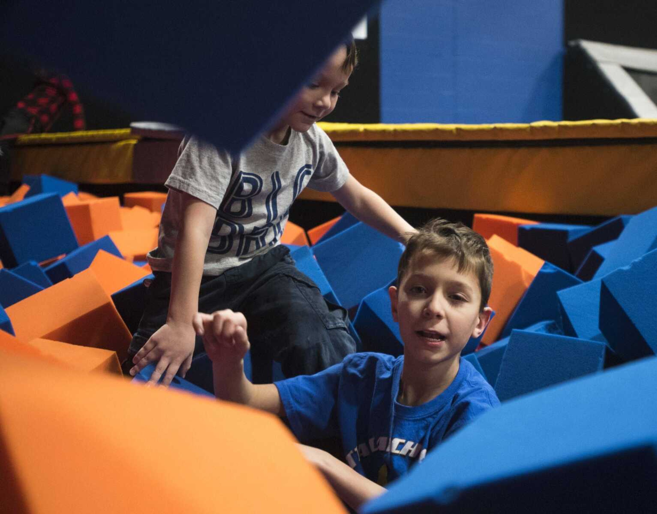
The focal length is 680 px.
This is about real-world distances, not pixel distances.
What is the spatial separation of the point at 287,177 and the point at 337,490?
24.3 inches

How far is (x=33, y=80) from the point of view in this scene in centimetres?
464

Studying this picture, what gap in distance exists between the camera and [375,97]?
514cm

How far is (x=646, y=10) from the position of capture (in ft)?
21.7

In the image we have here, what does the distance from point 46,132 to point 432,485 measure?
191 inches

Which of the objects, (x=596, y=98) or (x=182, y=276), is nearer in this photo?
(x=182, y=276)

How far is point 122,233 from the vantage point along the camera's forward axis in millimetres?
2094

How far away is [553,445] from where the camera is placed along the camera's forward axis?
0.77ft

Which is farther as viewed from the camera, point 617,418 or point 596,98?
point 596,98

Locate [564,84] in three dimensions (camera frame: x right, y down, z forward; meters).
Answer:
(2.14, -1.58, 6.18)

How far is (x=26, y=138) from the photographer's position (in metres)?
4.07

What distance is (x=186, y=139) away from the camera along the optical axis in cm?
111

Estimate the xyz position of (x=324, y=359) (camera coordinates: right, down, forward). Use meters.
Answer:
(-0.01, 0.16, 1.04)

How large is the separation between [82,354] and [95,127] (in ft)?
16.4

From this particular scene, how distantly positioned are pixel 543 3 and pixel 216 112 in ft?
20.9

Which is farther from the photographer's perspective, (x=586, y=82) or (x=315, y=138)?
(x=586, y=82)

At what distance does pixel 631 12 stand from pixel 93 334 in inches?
268

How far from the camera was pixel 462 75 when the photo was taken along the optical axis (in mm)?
5539

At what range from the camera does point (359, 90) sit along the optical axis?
511cm

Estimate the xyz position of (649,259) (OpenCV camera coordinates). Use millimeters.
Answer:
(486, 4, 1030)

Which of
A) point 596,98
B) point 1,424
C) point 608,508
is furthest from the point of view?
point 596,98

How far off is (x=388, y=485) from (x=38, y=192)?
8.26ft

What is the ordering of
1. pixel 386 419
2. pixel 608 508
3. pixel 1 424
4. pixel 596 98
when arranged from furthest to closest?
pixel 596 98 > pixel 386 419 > pixel 1 424 > pixel 608 508
